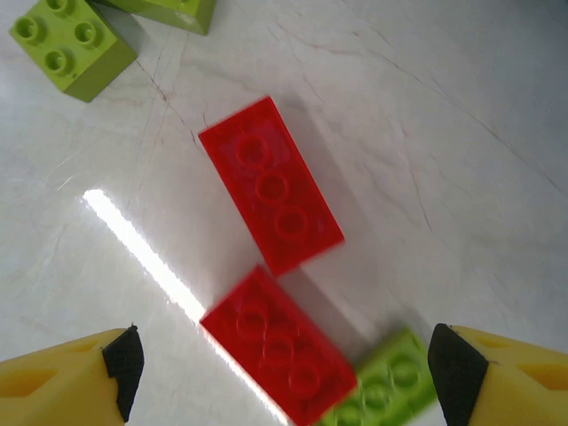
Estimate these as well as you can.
pixel (134,175) z-depth: 15.9 centimetres
the lime green brick at (382,390) camera range: 15.2 centimetres
range pixel (346,392) to the lime green brick at (382,390): 2.1 centimetres
lens-to-pixel (151,287) distance: 16.3 centimetres
nearer of pixel (346,392) and pixel (205,365): pixel (346,392)
pixel (513,148) range from camera: 15.4 centimetres
